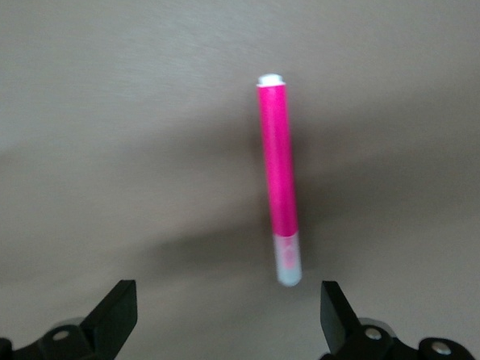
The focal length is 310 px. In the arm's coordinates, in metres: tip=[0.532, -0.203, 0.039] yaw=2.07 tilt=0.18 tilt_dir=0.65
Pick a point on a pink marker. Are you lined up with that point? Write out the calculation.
Pink marker: pixel (271, 87)
Spot straight below the gripper: (231, 247)
Offset right in the picture ≈ 0.024 m
Offset up in the picture ≈ 0.101 m
Picture right, in the arm's axes = (cos(yaw), sin(yaw)) = (cos(2.07), sin(2.07)) = (-0.479, 0.878)
Picture up, in the arm's axes = (-sin(yaw), cos(yaw)) = (-0.878, -0.479)
Move = offset right × picture right + offset up × picture up = 0.024 × (-0.479, 0.878) + 0.101 × (-0.878, -0.479) = (-0.100, -0.027) m
Target = tip + move = (0.532, -0.203) + (-0.100, -0.027) = (0.432, -0.230) m
Length of the move = √((-0.100)² + (-0.027)²) = 0.104 m
Lined up (within 0.02 m)? 0.104 ≥ 0.02, so no
